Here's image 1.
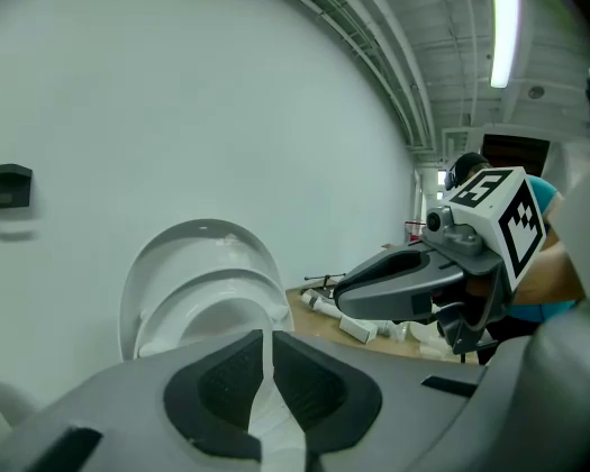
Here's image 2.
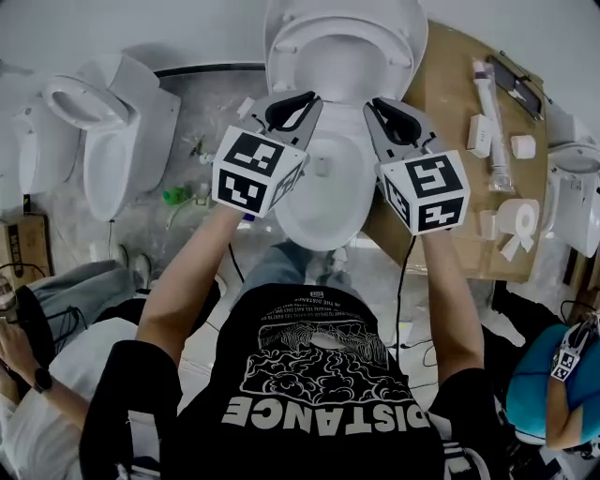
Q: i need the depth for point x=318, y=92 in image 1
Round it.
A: roughly 32 inches
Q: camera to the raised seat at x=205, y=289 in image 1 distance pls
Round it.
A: roughly 9 inches
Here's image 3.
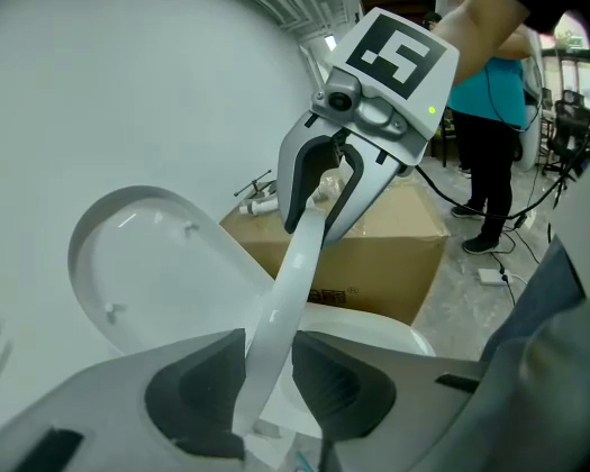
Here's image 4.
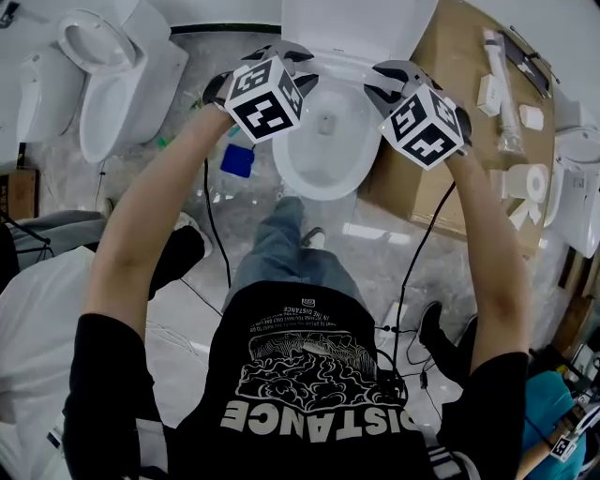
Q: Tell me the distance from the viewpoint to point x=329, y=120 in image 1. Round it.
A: roughly 36 inches
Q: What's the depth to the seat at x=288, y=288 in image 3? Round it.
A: roughly 4 inches
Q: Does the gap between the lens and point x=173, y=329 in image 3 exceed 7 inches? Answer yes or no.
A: yes
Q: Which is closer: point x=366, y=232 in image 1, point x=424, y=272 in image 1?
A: point x=424, y=272 in image 1
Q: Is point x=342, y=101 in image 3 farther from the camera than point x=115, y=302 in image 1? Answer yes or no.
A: no
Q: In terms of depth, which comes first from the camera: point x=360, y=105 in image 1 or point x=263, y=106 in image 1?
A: point x=263, y=106 in image 1
